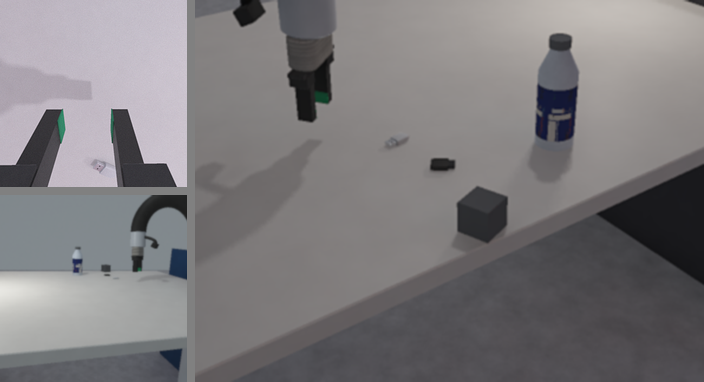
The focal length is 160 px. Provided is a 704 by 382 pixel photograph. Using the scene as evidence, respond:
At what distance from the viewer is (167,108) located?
19.2cm

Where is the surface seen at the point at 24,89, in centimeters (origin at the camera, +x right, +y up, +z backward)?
(-7.7, 0.4, -18.3)

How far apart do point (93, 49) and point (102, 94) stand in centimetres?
5.1

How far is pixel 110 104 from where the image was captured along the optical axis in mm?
190

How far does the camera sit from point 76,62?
171 mm

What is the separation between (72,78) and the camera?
17.8 centimetres

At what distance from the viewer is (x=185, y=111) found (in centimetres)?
19.4

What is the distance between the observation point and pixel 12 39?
163 mm

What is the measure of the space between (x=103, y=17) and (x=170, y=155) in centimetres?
20.3

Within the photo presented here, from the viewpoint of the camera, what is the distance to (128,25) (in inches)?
6.18

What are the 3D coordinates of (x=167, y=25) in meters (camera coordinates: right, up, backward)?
(0.075, 0.068, -0.157)

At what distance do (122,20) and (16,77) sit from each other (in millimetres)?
127

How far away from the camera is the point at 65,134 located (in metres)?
0.206

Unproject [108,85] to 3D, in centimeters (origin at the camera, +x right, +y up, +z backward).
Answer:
(1.8, 0.9, -18.1)

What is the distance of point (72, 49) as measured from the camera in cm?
16.6
